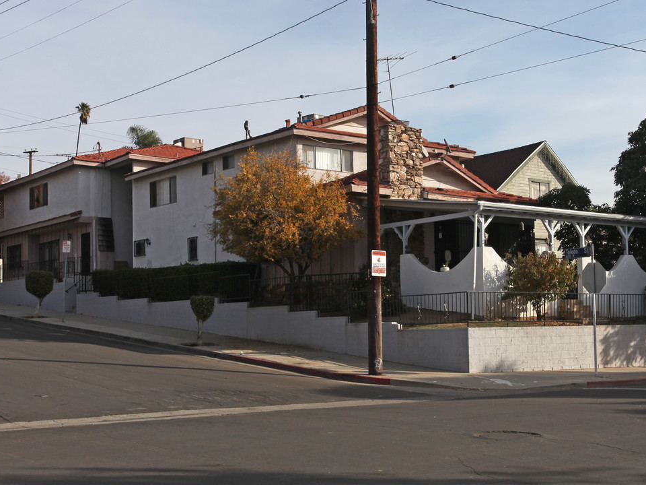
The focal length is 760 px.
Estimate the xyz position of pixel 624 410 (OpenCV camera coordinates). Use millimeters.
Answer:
(5038, 2809, 12561)

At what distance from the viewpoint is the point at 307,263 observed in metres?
23.7

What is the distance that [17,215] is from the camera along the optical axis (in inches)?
1672

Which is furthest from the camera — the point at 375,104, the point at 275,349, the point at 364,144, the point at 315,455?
the point at 364,144

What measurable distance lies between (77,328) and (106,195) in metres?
11.7

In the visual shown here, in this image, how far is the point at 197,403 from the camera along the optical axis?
13.8 m

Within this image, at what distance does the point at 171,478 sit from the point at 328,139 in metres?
20.8

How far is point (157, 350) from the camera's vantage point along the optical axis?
73.0 ft

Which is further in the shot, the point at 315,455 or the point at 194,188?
the point at 194,188

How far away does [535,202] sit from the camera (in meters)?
30.4

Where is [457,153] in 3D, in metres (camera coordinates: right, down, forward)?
(6.40, -4.20, 35.80)

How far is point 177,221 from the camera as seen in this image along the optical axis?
3166 centimetres

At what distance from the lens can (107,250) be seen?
36.5 metres

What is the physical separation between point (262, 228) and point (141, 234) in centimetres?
1350

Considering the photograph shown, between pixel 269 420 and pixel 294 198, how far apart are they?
11304 millimetres

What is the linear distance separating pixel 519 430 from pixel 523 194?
108 ft

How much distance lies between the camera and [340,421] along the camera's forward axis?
37.7 feet

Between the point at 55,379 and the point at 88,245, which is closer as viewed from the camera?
the point at 55,379

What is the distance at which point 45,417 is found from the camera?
1208cm

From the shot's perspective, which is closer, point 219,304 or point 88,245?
point 219,304

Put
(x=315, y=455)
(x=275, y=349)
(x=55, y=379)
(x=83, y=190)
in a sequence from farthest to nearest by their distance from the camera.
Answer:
(x=83, y=190)
(x=275, y=349)
(x=55, y=379)
(x=315, y=455)

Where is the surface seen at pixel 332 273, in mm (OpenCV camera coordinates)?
(288, 982, 23781)

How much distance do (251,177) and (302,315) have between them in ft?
14.6
